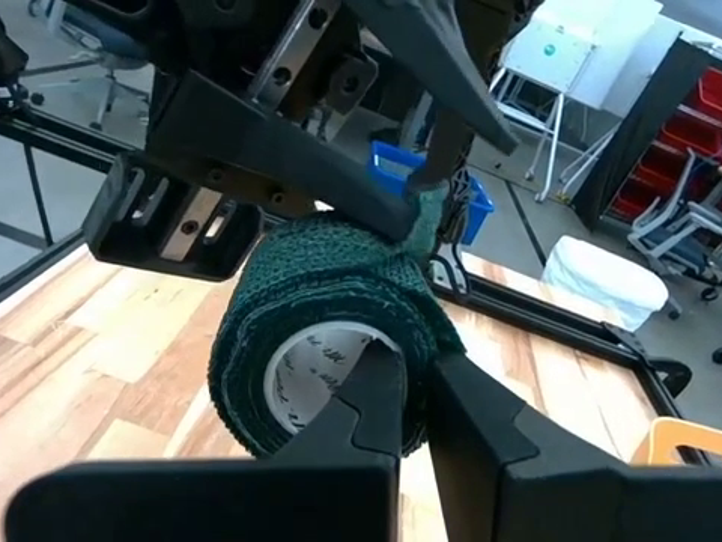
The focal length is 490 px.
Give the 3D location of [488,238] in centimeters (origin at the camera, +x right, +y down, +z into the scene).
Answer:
(85.0, -21.5, 324.5)

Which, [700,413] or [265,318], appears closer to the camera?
[265,318]

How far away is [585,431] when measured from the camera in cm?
54.5

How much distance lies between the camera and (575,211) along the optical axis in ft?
14.718

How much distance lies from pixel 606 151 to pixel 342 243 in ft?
15.739

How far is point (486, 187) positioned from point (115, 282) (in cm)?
403.5

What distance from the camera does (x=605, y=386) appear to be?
0.640 meters

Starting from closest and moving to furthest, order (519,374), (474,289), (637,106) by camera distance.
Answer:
(519,374) < (474,289) < (637,106)

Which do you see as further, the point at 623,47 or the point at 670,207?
the point at 623,47

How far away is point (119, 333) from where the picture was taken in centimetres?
43.3

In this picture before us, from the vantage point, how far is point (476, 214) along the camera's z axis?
82.70 inches

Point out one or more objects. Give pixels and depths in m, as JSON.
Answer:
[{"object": "dark green bandage roll", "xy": [322, 339], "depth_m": 0.098}]

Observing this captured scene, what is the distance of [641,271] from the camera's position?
1.913 metres

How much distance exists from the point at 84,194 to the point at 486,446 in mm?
2412

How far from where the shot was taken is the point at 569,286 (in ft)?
5.844

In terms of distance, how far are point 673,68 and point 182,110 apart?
15.173 ft

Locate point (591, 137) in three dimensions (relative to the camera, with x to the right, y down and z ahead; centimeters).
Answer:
(225.8, -130.1, 471.2)

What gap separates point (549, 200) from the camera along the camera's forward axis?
14.792 feet
